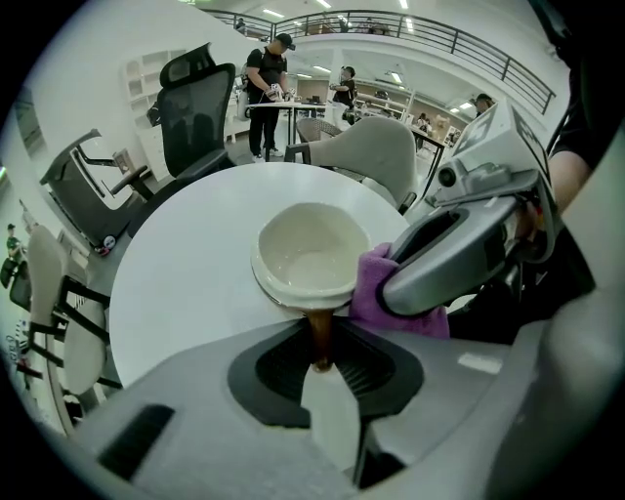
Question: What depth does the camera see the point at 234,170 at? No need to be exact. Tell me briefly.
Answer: Depth: 28 cm.

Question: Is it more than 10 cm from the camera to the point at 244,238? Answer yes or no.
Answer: yes

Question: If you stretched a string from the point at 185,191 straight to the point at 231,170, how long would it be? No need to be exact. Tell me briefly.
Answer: approx 11 cm

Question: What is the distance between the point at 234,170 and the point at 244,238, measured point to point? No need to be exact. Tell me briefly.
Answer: I'd say 19 cm.

